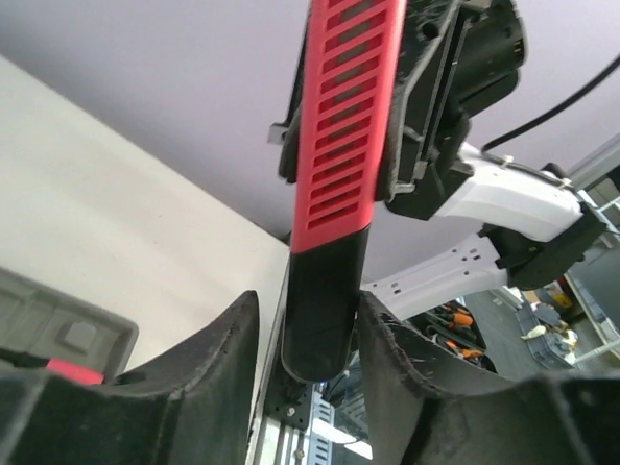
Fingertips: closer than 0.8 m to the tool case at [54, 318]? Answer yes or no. yes
